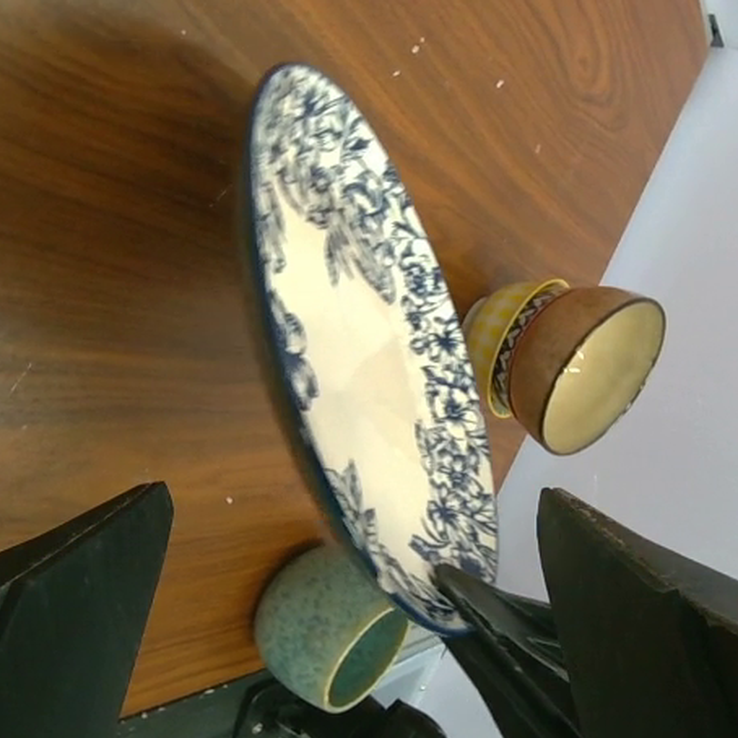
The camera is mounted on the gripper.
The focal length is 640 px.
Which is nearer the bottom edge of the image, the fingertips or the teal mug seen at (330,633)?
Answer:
The teal mug seen at (330,633)
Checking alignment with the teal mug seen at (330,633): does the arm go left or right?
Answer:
Left
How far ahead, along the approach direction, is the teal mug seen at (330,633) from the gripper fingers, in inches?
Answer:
3.3 inches
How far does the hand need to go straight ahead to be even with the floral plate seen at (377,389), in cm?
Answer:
9.1 centimetres
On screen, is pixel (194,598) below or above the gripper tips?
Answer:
Below
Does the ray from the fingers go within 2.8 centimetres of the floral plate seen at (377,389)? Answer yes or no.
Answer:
No
